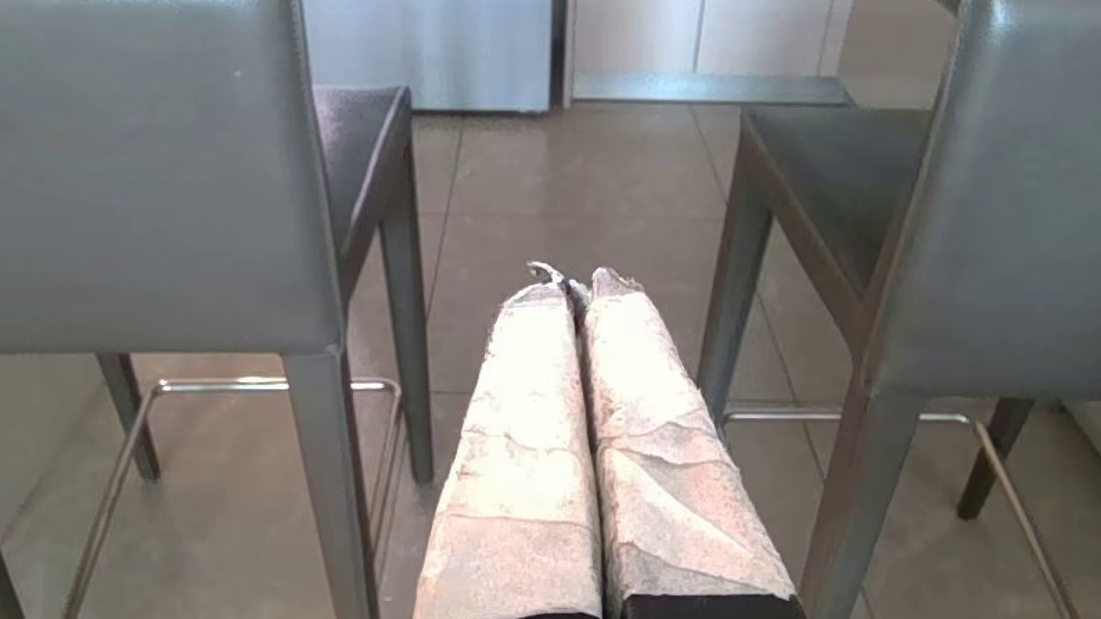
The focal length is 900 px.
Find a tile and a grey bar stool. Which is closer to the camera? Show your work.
Tile: pixel (586, 161), depth ≈ 217.7 cm
Grey bar stool: pixel (45, 168), depth ≈ 53.2 cm
Compare the depths: 53.2 < 217.7
Answer: grey bar stool
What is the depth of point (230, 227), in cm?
56.0
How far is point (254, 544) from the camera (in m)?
1.191
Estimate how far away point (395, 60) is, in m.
2.323
